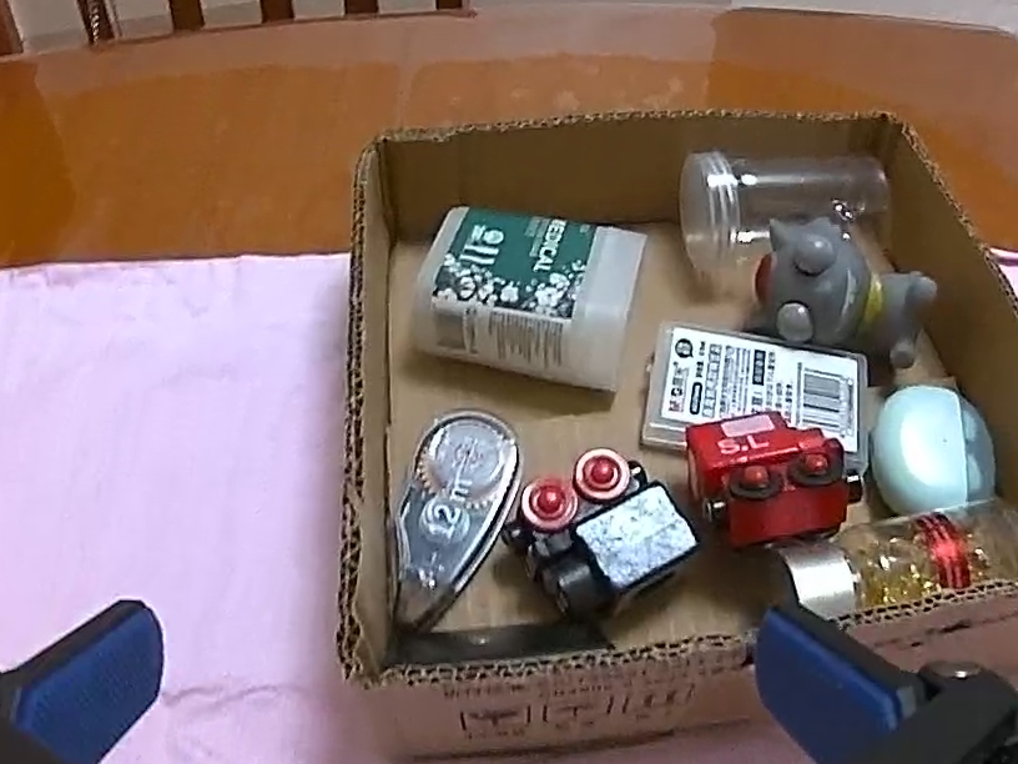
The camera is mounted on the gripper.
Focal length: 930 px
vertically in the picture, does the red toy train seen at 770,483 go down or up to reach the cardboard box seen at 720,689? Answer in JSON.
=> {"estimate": "down"}
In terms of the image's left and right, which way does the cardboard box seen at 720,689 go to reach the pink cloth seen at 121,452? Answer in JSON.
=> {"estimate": "left"}
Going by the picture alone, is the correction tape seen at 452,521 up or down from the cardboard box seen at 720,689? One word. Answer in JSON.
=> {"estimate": "up"}
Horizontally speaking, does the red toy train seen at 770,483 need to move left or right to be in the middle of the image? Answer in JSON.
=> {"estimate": "left"}
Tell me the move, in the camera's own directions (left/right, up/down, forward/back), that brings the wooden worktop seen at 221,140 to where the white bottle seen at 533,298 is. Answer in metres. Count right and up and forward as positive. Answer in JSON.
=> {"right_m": 0.166, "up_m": -0.112, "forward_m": -0.176}
